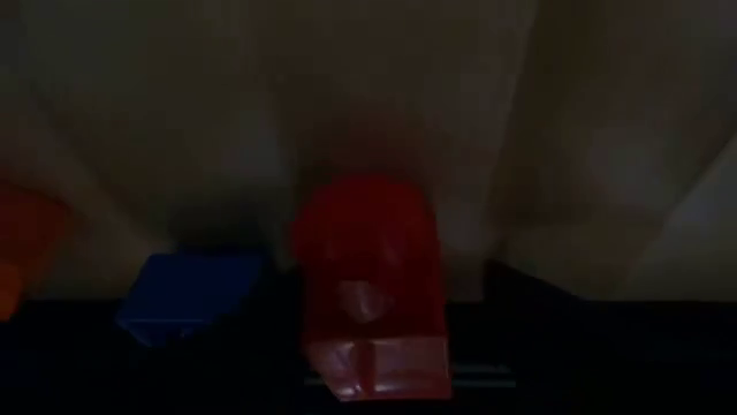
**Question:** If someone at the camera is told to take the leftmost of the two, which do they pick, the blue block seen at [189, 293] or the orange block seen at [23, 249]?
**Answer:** the orange block

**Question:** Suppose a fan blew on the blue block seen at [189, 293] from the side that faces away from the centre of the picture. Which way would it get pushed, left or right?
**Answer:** right

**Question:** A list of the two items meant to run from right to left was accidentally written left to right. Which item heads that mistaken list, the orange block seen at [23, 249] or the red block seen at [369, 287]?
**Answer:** the orange block

